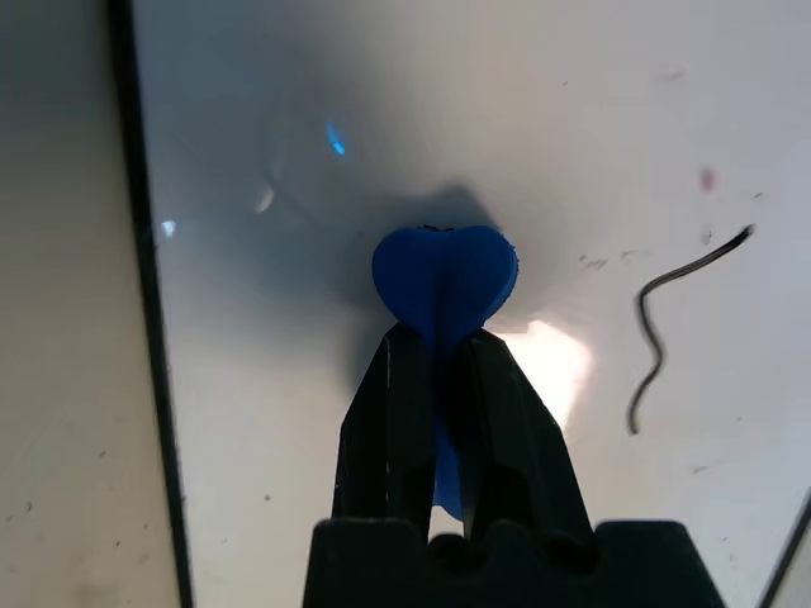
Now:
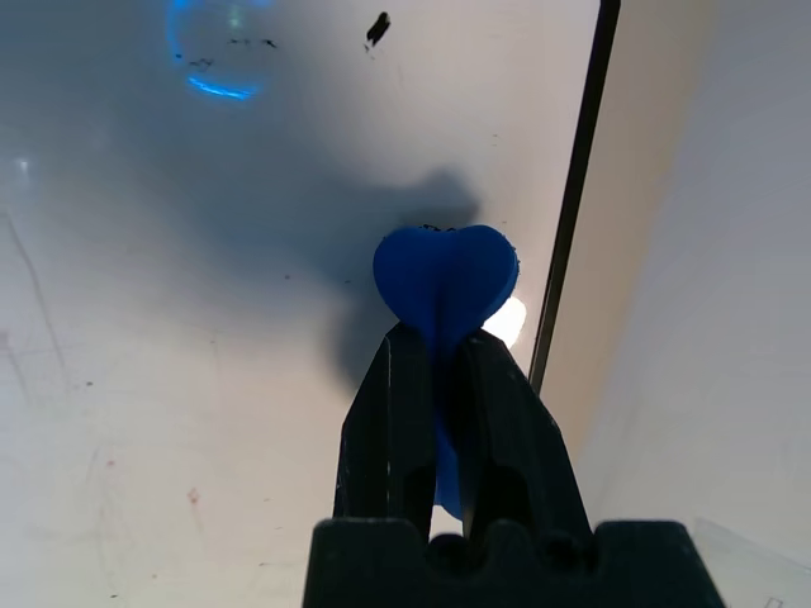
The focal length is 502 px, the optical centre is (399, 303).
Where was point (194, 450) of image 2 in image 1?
hidden
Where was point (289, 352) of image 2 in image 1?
[601, 458]
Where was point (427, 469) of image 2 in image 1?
on the gripper
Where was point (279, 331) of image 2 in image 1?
[597, 438]
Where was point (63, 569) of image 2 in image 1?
out of view
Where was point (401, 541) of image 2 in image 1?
on the gripper
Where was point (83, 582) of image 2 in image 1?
out of view
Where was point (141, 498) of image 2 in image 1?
hidden
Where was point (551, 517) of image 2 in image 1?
on the gripper
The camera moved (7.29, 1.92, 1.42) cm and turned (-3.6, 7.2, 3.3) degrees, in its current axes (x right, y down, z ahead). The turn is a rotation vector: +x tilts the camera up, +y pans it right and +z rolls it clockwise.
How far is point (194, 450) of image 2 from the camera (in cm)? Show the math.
Match in image 1: hidden, so can't triangulate
Depth by eye ≈ 14.5 cm
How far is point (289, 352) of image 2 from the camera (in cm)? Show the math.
Match in image 1: (601, 458)
Lens distortion: small
Corrected for the turn = (601, 458) rotated by (3.6, -7.2, -3.3) degrees = (535, 409)
Parallax in x = 535 − 289 = 246 px
Pixels from centre = 535 − 399 = 136 px
Depth = (focal length × move right − pixels from centre × move ahead) / parallax = (502 × 7.29 − 136 × 1.42) / 246 = (3659.58 − 193.12) / 246 = 3466.46 / 246 = 14.1 cm
